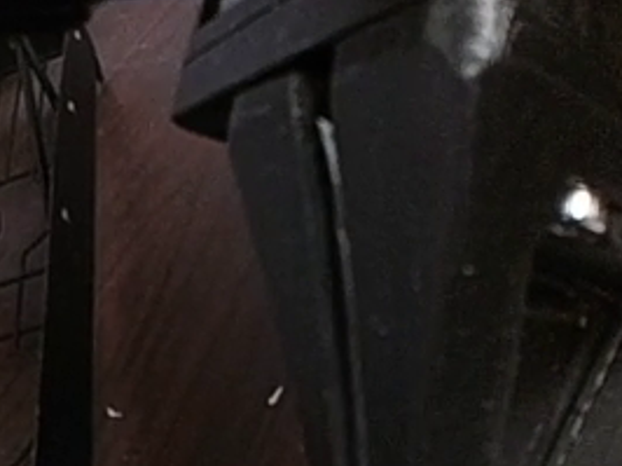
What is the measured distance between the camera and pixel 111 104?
0.503m

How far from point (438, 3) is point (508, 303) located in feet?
0.087

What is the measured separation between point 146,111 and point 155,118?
0.041 ft

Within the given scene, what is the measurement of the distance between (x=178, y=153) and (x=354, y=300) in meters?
0.376

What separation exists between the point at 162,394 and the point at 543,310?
23.5cm

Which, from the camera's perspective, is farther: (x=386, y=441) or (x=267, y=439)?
(x=267, y=439)

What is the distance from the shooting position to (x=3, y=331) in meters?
0.346

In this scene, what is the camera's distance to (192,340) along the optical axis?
0.331m

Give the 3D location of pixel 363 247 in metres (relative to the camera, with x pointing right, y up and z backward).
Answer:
(0.005, -0.001, -0.075)

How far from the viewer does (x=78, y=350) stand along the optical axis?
288 millimetres

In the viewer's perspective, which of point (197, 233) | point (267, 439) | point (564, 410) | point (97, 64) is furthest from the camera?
point (97, 64)

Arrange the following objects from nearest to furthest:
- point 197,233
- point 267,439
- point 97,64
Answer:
point 267,439
point 197,233
point 97,64

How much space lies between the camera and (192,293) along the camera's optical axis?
35.4 cm

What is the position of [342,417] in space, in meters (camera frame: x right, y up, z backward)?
(0.003, -0.019, -0.080)

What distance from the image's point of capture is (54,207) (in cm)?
31.5

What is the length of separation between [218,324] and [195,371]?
0.026 metres

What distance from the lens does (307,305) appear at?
85 mm

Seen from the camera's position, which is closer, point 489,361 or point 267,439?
point 489,361

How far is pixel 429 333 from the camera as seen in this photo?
6.8cm

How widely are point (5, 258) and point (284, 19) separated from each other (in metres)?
0.329

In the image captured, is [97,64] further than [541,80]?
Yes

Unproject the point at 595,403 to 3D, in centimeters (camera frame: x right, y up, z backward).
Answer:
(3.6, -2.0, -9.4)

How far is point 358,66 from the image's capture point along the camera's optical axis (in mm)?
73
